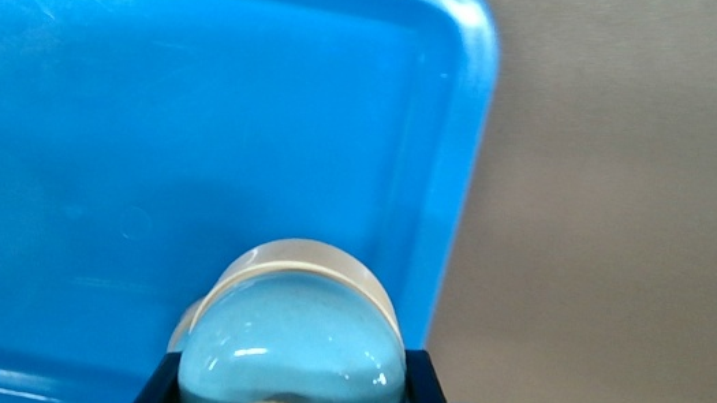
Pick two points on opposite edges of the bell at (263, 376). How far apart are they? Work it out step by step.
Physical size ≈ 5.6 cm
Opposite edges: (180, 393), (403, 348)
Size in pixels = √((403 − 180)² + (393 − 348)²) = 227 px
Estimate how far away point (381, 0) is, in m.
0.198
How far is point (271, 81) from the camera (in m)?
0.225
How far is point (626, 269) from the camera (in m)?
0.247
